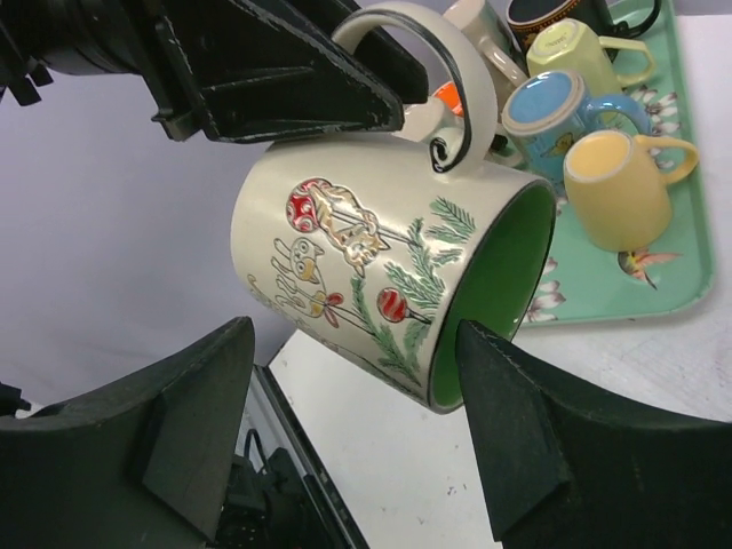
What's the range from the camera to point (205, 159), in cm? 60.0 cm or so.
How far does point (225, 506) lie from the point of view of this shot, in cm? That's 43.5 cm.
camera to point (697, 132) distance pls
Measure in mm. The depth is 451 mm.
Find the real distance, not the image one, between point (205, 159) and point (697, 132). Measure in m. Around 0.570 m.
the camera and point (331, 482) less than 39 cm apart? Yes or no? no
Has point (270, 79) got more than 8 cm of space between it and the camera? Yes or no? yes
